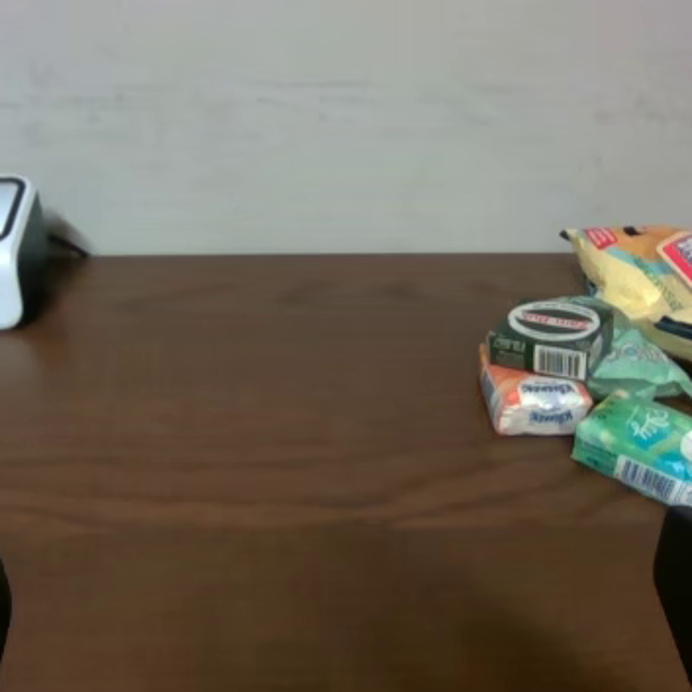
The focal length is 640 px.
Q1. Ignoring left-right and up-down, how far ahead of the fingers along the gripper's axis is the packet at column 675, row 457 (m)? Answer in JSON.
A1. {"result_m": 0.201}

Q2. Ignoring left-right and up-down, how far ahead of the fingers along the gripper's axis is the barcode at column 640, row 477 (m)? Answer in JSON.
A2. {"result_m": 0.205}

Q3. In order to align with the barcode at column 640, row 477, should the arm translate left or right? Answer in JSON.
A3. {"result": "right"}

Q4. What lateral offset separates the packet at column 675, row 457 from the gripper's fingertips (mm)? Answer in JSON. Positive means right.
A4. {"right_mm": 184}

